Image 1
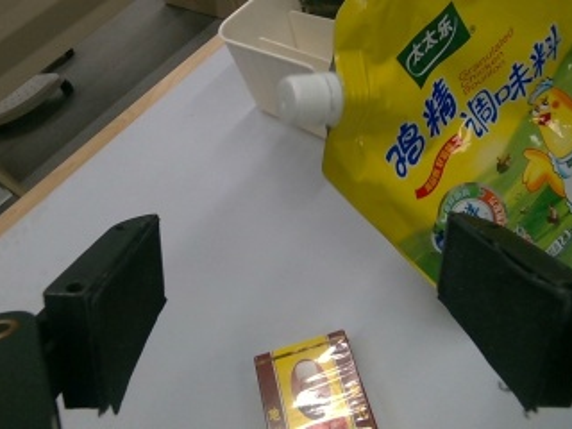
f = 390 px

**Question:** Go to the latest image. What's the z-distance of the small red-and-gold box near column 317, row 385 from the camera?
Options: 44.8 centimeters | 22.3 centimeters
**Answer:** 22.3 centimeters

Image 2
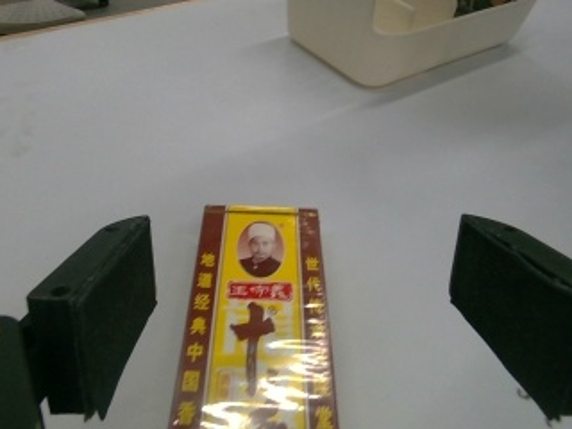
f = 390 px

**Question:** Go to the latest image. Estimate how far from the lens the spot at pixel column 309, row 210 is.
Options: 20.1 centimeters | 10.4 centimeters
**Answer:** 20.1 centimeters

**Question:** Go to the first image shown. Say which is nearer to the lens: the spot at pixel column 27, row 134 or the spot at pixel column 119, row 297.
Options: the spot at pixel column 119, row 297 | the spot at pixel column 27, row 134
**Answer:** the spot at pixel column 119, row 297

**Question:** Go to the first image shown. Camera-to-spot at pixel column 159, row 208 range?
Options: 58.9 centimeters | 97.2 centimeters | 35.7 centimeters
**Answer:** 35.7 centimeters

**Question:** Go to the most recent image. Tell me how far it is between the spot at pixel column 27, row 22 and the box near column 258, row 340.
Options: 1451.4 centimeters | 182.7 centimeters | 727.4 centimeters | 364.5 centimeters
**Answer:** 182.7 centimeters

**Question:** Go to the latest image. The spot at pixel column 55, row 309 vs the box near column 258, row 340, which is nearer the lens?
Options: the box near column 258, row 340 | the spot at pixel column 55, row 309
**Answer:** the spot at pixel column 55, row 309

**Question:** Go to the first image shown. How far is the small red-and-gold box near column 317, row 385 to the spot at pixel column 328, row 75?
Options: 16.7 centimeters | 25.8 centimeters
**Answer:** 16.7 centimeters

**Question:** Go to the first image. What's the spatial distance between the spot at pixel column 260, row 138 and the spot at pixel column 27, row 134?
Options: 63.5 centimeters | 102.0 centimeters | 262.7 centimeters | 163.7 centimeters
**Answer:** 163.7 centimeters

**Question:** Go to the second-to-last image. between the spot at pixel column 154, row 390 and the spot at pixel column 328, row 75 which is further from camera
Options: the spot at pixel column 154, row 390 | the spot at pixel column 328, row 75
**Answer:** the spot at pixel column 154, row 390

